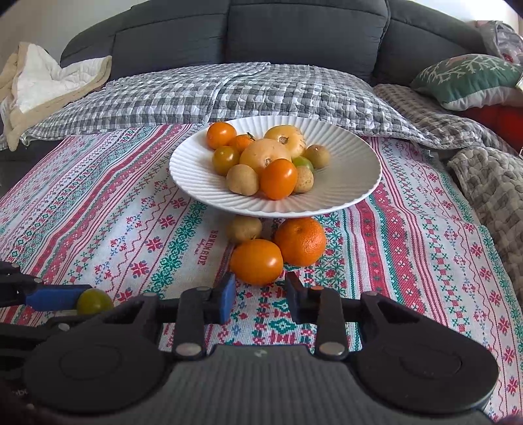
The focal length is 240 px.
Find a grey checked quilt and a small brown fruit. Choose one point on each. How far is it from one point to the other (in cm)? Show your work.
Grey checked quilt: pixel (229, 95), depth ≈ 38.8 cm
Small brown fruit: pixel (244, 228), depth ≈ 18.7 cm
Difference across the image ≈ 23.3 cm
Depth difference = 38.8 - 18.7 = 20.1 cm
Straight-line distance = √(difference across the image² + depth difference²) = √(23.3² + 20.1²) = 30.8 cm
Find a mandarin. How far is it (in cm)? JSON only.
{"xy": [301, 241], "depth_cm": 16.7}
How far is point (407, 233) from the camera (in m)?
0.19
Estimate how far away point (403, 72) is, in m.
0.61
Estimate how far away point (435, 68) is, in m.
0.40
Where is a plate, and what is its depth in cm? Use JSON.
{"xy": [360, 170], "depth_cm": 22.2}
